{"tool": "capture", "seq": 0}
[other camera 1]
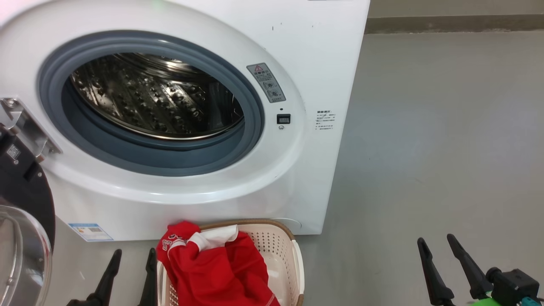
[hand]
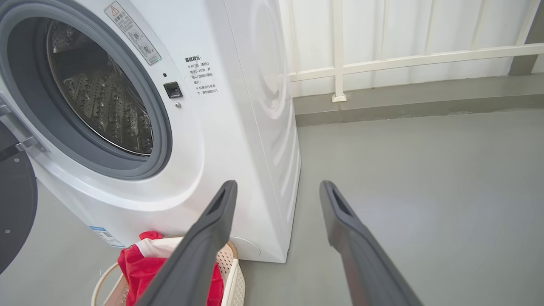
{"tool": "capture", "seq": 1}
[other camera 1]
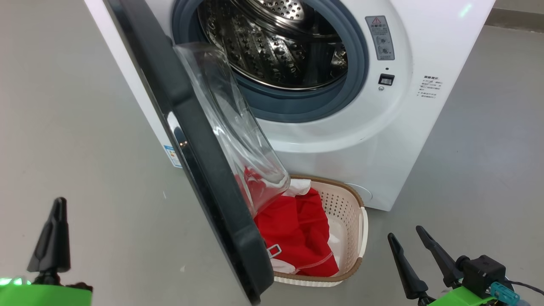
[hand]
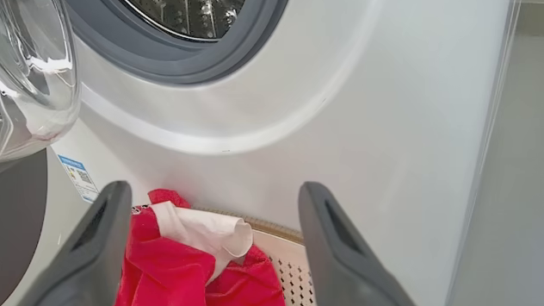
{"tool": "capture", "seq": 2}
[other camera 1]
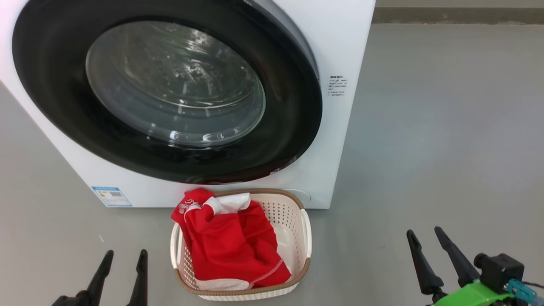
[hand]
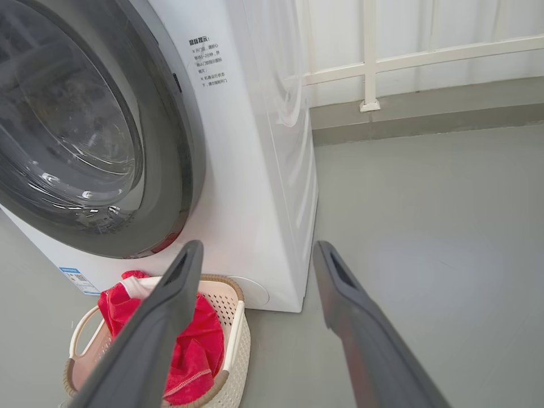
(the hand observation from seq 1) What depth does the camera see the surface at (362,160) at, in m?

0.376

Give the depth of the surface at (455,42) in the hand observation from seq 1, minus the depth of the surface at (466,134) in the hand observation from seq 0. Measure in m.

-0.538

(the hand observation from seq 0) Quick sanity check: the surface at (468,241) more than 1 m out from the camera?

no

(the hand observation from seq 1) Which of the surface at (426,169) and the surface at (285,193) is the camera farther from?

surface at (285,193)

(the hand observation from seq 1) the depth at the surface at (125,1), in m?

0.504

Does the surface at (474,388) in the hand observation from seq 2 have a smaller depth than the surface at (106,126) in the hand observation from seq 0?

yes

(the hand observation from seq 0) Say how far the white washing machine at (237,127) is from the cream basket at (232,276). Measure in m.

0.279

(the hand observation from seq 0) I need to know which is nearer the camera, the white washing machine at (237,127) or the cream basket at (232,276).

white washing machine

